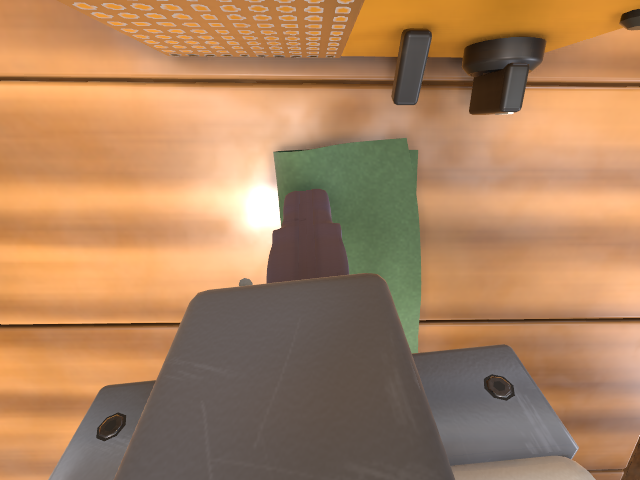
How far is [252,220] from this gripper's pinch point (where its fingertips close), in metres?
0.046

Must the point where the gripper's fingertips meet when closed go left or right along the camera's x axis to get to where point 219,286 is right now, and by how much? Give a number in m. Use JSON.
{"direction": "left", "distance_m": 0.059}

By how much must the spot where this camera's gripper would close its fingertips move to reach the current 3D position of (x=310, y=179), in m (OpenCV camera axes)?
(0.001, -0.015, 0.012)

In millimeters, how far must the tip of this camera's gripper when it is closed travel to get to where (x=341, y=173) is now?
32

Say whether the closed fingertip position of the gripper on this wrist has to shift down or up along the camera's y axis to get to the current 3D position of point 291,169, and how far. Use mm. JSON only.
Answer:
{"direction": "up", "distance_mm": 20}

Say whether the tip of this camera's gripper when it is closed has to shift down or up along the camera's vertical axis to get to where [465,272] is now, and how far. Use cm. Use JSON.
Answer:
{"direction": "down", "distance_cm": 3.9}

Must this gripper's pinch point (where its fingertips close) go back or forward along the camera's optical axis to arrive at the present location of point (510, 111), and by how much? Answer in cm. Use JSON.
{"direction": "back", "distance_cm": 3.8}

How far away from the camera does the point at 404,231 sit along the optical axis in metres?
0.200

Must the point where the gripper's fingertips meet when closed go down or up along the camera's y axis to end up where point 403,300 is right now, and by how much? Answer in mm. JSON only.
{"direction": "down", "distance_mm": 58}

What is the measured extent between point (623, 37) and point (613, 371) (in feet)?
0.738

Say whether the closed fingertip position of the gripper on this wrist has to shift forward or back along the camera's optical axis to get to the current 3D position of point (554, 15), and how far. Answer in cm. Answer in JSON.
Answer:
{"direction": "back", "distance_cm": 6.7}

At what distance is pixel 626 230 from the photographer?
0.206 metres

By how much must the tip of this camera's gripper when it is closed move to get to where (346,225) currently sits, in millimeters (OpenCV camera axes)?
(23, 9, 30)

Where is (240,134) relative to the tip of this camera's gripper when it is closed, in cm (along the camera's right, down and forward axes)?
(-3.8, -4.1, 1.3)

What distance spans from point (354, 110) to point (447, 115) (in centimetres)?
5.2

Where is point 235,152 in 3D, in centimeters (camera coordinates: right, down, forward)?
(-4.8, -5.0, 18.4)

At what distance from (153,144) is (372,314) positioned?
18.2cm

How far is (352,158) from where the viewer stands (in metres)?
0.183

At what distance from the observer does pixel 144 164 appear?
0.185 meters

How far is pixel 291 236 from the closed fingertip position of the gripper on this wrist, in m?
0.047
